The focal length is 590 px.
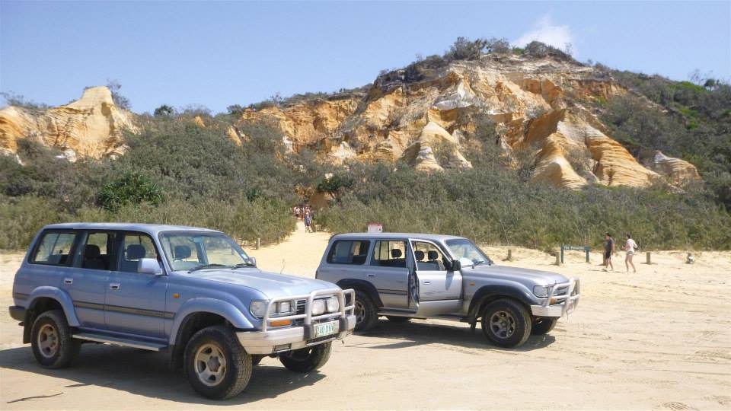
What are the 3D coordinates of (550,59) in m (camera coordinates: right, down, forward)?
(23.08, -18.23, 73.25)

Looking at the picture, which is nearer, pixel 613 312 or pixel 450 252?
pixel 450 252

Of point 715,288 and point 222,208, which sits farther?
point 222,208

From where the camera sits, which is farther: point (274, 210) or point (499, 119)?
point (499, 119)

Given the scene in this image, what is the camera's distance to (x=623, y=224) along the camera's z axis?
26688 mm

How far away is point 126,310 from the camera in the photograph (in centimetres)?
657

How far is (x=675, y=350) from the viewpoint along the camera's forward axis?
8.76m

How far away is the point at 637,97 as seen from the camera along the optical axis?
65.5 meters

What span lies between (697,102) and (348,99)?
135 feet

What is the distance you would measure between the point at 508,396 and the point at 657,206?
3043cm

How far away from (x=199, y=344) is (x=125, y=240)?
1855 millimetres

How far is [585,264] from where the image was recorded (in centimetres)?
2189

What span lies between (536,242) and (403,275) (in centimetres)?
1711

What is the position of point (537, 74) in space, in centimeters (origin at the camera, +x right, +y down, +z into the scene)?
(1966, -1489, 6681)

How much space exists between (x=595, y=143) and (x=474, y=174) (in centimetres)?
1656

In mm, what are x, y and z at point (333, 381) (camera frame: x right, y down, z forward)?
(-369, 2060, 6848)

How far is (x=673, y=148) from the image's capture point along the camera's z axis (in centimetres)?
5644

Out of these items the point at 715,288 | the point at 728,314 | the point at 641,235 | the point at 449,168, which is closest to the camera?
the point at 728,314

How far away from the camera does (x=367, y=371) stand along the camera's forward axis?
7348 millimetres

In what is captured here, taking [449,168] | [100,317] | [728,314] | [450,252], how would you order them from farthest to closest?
1. [449,168]
2. [728,314]
3. [450,252]
4. [100,317]

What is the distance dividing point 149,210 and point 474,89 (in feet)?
140

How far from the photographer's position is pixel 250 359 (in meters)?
5.98

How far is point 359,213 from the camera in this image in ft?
102
